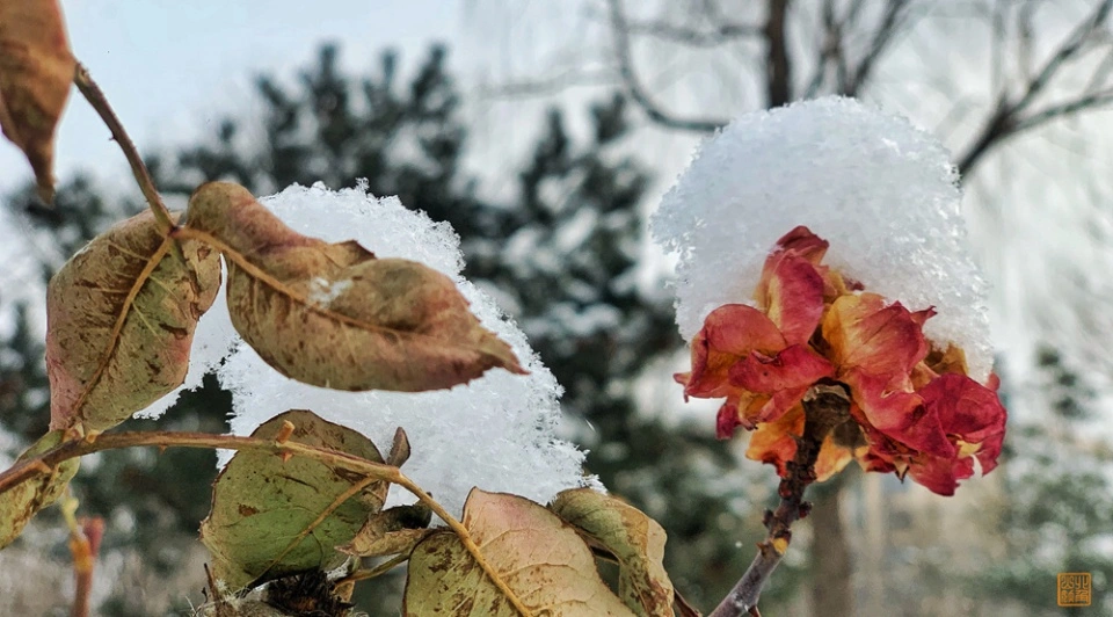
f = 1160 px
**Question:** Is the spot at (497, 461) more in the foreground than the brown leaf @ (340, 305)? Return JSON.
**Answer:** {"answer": false}

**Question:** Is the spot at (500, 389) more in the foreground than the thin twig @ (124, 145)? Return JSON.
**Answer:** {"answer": false}

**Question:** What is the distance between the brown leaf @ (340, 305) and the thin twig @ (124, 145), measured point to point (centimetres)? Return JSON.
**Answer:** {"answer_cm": 3}

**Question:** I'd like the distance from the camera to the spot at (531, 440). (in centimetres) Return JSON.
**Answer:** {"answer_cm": 22}

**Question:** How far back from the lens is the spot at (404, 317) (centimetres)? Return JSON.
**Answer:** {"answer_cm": 15}

